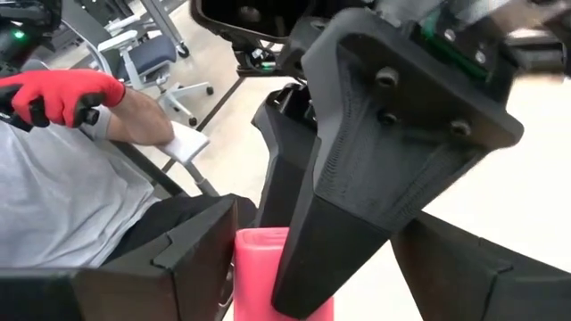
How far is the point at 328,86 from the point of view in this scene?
0.253ft

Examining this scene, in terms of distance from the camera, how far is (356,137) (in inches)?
3.12

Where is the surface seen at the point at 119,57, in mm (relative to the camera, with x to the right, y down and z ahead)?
(-1225, -772, 2126)

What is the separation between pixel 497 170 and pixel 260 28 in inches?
13.38

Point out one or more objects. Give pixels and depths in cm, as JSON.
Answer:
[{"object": "red glove", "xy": [62, 93], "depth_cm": 46.4}]

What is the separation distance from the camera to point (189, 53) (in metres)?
3.44

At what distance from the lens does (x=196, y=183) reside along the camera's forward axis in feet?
3.07

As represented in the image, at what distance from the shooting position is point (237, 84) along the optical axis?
258.0 cm

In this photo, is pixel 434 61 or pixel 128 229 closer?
pixel 434 61

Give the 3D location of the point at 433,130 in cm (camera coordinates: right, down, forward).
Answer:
(3.9, -0.8, 7.6)

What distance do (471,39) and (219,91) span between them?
265.9 centimetres

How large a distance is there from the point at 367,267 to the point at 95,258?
61.5cm

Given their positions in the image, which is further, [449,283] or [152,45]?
[152,45]

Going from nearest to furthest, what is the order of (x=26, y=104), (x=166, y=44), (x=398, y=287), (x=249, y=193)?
(x=398, y=287)
(x=26, y=104)
(x=249, y=193)
(x=166, y=44)

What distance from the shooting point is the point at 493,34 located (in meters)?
0.07

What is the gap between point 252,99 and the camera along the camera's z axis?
232.4 cm

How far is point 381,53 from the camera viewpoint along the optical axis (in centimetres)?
6.6
